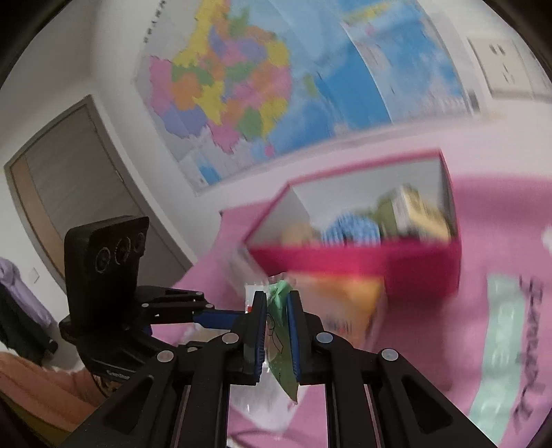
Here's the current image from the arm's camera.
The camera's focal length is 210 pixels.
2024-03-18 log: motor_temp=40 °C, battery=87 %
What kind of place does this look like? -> It looks like an indoor room with pale walls and a door.
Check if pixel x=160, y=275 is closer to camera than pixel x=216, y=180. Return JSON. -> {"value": false}
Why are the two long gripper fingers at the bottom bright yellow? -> They aren't yellow; the gripper fingers are black.
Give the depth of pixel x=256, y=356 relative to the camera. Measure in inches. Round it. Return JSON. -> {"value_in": 3}
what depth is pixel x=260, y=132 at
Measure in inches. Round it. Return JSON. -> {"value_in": 17}
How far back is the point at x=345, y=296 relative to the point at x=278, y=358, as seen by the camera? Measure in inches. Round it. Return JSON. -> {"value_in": 3}
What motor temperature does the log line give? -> The log gives a motor temperature of 40 °C.
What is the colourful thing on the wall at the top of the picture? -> A map
